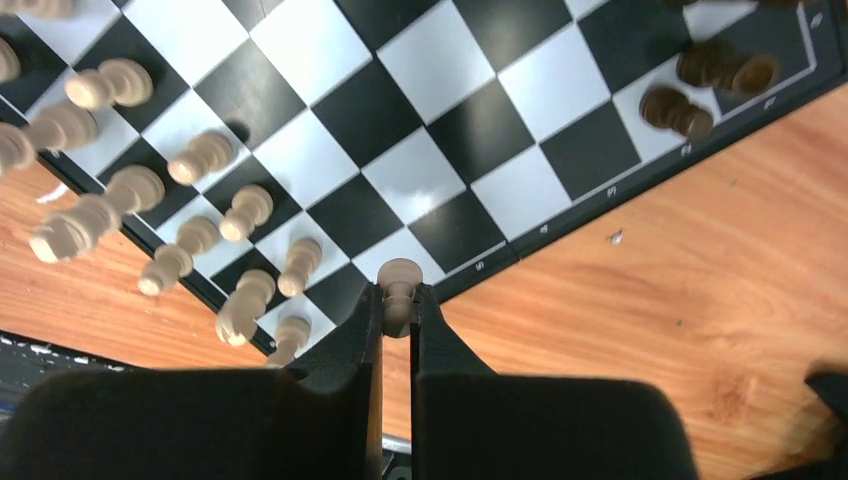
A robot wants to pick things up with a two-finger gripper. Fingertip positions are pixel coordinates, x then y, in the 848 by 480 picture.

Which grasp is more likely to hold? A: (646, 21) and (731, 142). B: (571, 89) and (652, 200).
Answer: A

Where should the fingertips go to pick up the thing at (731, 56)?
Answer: [[658, 54], [719, 116]]

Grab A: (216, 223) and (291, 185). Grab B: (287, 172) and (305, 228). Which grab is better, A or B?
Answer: A

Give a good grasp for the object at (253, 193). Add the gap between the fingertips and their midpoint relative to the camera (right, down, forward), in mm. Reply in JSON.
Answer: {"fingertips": [[247, 180], [255, 232]], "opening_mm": 24, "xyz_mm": [-70, -12, 180]}

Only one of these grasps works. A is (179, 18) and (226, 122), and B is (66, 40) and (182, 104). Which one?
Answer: B

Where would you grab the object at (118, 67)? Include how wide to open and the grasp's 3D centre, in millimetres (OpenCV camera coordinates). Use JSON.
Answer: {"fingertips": [[96, 29], [152, 130]], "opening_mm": 36, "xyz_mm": [-107, -56, 155]}

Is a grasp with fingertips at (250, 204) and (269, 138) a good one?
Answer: No

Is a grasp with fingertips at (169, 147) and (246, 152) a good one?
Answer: Yes

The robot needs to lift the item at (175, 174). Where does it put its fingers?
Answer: [[171, 140], [245, 166]]

